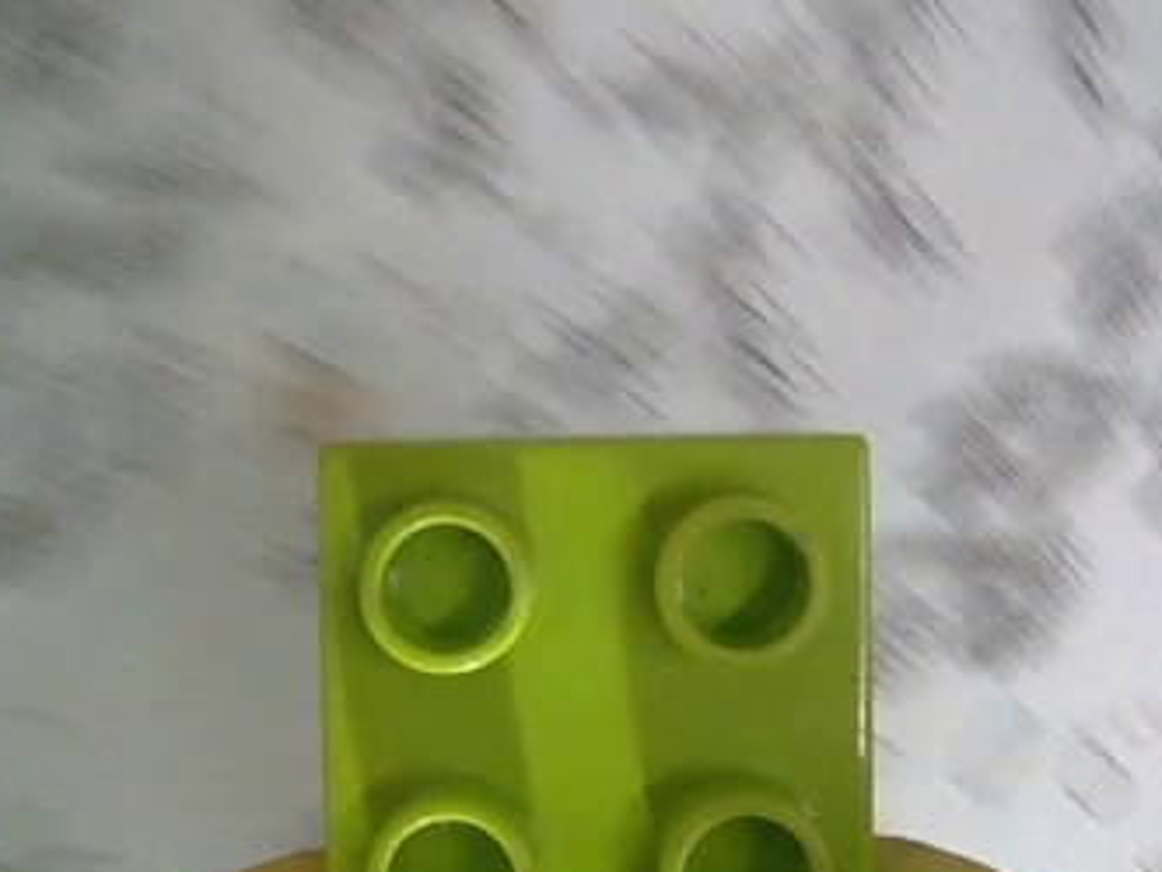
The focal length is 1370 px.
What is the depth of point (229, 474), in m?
0.15
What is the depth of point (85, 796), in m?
0.15
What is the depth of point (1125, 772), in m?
0.15
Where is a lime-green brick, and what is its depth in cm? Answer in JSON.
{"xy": [596, 646], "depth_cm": 7.8}
